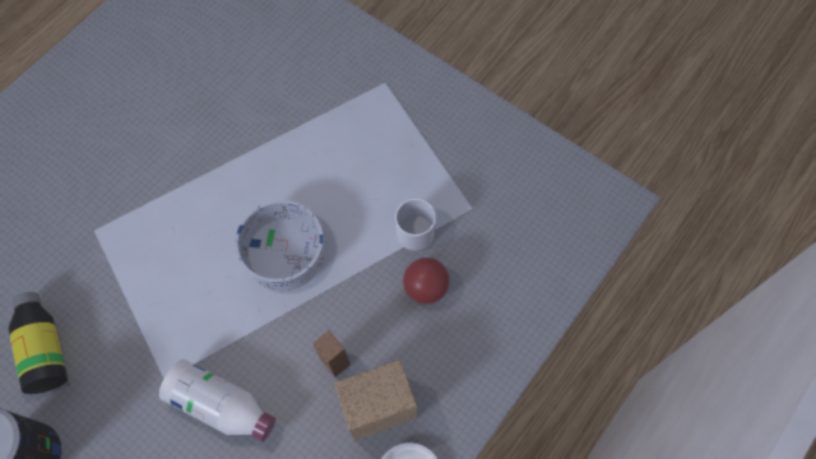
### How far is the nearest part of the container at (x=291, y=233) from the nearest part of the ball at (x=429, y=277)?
~104 millimetres.

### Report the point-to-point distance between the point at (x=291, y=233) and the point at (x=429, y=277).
~198 millimetres.

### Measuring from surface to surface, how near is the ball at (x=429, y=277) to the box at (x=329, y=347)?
~104 millimetres.

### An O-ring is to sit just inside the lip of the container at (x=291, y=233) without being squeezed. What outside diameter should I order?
~100 millimetres.

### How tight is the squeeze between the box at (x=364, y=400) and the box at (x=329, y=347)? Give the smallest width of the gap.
~24 millimetres.

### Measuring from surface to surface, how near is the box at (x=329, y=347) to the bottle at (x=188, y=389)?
~81 millimetres.

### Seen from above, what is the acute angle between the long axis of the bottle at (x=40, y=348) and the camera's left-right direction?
~68 deg.

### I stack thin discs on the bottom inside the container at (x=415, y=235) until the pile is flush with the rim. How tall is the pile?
~48 millimetres.

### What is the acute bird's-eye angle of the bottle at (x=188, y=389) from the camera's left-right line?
~26 deg.

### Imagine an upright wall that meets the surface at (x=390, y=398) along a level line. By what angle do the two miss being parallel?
~90 deg.

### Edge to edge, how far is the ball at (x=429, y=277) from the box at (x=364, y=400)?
~85 millimetres.

